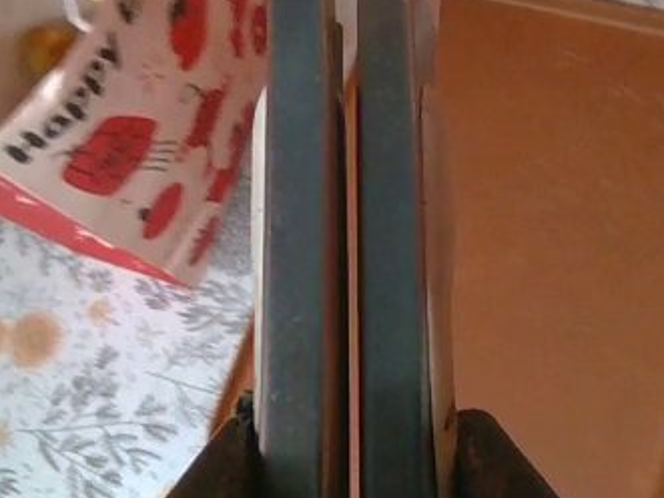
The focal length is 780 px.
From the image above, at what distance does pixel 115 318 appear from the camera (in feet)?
1.823

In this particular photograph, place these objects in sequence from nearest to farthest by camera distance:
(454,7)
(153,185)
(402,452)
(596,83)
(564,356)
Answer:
(402,452)
(153,185)
(564,356)
(596,83)
(454,7)

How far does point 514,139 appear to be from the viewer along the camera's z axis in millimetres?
514

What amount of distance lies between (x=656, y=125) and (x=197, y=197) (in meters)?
0.297

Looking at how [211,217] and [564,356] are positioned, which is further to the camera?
[211,217]

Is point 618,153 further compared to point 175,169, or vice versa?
point 618,153

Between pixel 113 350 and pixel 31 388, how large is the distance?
0.066 m

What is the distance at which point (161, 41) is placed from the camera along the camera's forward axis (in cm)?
36.9

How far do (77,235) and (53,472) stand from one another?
19.3 cm

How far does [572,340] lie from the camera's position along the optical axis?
47.5cm

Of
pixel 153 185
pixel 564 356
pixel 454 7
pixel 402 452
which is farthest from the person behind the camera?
pixel 454 7

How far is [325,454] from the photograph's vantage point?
81 mm

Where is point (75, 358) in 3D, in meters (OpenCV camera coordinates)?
(-0.180, 0.076, 0.555)

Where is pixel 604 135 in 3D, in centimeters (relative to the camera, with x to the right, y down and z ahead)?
(17.7, -7.4, 50.0)

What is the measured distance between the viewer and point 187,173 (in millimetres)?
461

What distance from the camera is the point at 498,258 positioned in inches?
19.56

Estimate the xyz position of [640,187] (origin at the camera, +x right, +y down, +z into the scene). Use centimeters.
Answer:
(19.4, -3.9, 48.7)

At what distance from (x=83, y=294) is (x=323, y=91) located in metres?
0.514

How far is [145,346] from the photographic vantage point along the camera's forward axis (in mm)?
544

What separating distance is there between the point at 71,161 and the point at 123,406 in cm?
24.0

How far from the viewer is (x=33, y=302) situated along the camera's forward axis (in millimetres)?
574

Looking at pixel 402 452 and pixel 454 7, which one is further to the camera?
pixel 454 7
